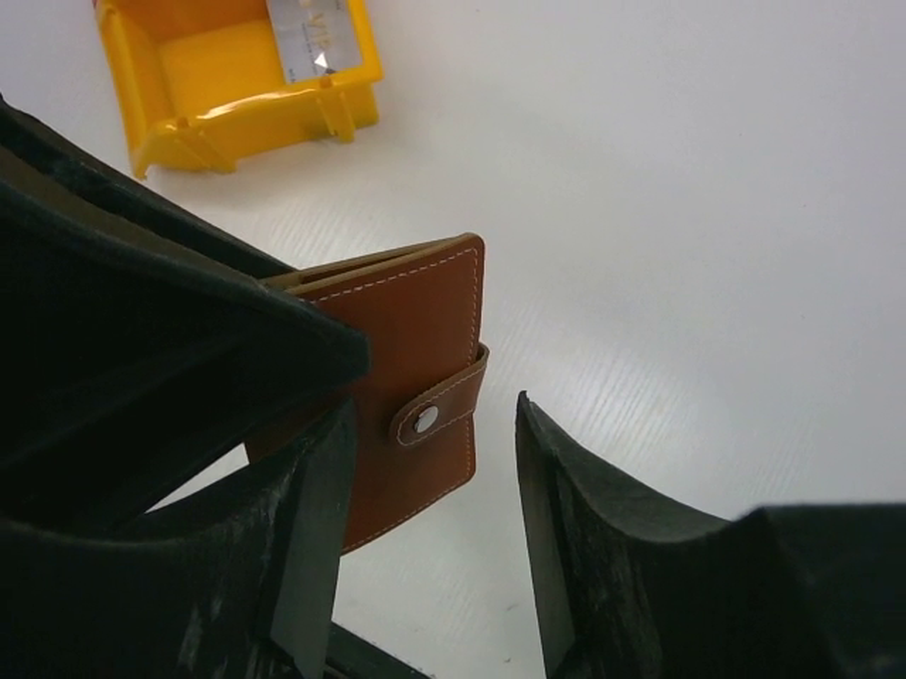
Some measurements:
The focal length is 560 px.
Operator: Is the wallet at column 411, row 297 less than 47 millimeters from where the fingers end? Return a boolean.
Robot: true
